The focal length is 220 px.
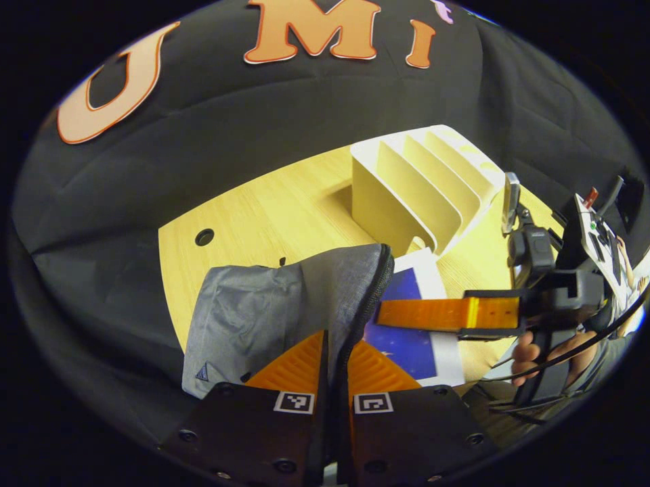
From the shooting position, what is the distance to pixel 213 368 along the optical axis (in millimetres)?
272

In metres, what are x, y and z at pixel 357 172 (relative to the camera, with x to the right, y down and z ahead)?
(0.059, -0.145, 0.368)

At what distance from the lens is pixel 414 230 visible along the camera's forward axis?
318 mm

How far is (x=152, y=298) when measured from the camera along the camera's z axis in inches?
18.92

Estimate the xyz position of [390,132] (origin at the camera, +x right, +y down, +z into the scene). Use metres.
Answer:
(0.241, -0.474, 0.684)

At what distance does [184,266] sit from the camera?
0.439 m

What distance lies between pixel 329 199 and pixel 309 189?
7.1 cm

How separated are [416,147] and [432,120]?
38.5 cm

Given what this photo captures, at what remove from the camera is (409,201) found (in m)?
0.410

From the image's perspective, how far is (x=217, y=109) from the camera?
33.2 cm

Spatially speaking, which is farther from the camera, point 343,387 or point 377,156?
point 377,156

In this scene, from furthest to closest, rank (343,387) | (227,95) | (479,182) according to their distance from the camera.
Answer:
(479,182), (227,95), (343,387)

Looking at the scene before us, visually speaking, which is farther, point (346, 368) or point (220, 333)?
point (220, 333)

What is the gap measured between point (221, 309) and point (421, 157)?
1.790 ft

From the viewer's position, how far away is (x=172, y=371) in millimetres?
375

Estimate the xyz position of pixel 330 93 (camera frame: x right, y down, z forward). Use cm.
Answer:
(1.0, -44.2, 43.4)

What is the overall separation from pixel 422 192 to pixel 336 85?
0.391 m

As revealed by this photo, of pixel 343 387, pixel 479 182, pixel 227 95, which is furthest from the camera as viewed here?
pixel 479 182

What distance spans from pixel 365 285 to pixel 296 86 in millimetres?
520

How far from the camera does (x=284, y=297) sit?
1.165 ft

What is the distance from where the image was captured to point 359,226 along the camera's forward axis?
0.481 meters

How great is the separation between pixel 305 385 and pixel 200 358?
13.09 inches

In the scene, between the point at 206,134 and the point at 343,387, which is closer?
the point at 343,387
